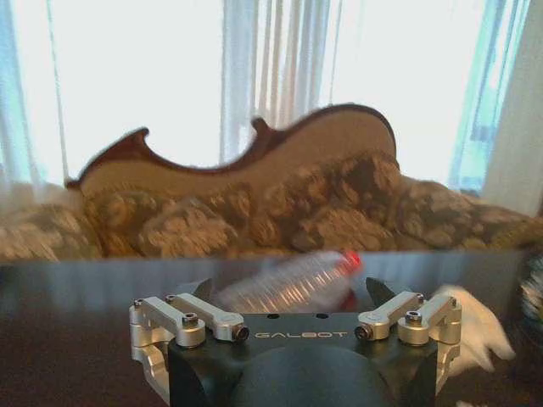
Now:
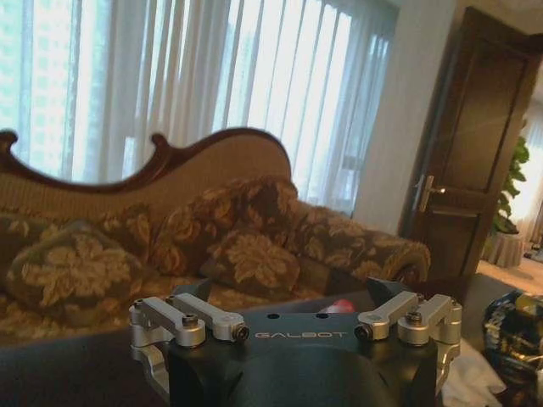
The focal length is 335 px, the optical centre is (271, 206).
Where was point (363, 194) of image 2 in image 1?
[493, 167]
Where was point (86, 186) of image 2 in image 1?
[199, 168]
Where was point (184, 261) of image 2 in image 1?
[279, 233]
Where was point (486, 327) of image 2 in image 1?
[523, 291]
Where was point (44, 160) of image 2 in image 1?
[176, 151]
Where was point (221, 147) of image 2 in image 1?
[317, 125]
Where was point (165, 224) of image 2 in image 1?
[263, 200]
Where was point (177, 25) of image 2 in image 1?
[279, 13]
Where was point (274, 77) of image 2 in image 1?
[382, 47]
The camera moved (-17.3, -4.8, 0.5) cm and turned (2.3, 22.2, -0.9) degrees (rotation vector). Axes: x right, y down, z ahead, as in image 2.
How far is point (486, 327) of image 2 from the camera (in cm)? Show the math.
In image 1: (523, 291)
Lens distortion: small
Without the rotation = (523, 291) rotated by (-2.3, -22.2, 0.9) degrees = (359, 292)
Disparity in x = 359 - 486 = -127 px
Pixels from centre = 359 - 271 = 88 px
Depth = (focal length * move right - pixels from centre * move ahead) / disparity = (335 * (-17.3) - 88 * 0.5) / (-127) = (-5795.5 - 44) / (-127) = -5839.5 / (-127) = 46.0 cm
